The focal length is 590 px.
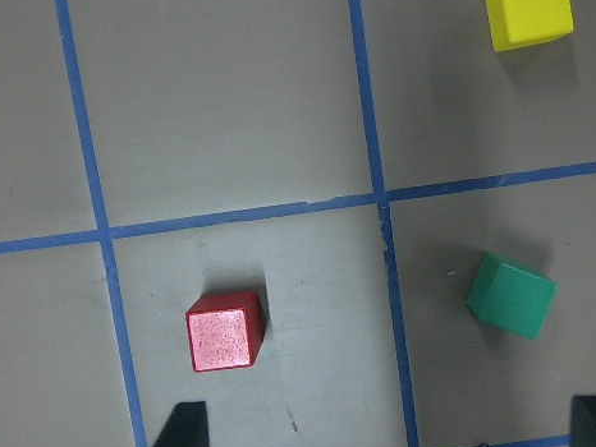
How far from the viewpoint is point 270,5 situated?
1.583 ft

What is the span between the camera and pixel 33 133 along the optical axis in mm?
511

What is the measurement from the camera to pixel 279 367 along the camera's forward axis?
0.529 meters

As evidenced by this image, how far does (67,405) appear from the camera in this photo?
0.546 m

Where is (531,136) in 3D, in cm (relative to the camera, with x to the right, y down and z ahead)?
(19.6, -7.3, 48.4)

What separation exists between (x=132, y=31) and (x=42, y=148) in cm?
12.5

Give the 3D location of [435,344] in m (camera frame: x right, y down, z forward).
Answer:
(0.120, 0.105, 0.515)

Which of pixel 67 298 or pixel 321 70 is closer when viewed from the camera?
pixel 321 70

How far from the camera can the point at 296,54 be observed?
48.7 centimetres

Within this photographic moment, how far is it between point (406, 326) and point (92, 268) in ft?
0.902

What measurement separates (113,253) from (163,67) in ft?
0.540

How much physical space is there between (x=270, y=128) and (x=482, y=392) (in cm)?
29.6

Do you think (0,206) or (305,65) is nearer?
(305,65)

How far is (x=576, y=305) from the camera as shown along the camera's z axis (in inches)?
19.77

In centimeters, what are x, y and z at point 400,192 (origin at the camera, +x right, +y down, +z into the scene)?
(8.7, -2.7, 49.8)

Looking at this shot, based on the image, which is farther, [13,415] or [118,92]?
[13,415]

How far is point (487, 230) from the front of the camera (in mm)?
498

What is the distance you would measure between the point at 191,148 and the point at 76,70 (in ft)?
0.373

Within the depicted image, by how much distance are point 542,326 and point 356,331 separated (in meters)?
0.162

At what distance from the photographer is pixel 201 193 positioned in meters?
0.510

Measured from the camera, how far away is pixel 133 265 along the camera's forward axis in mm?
523
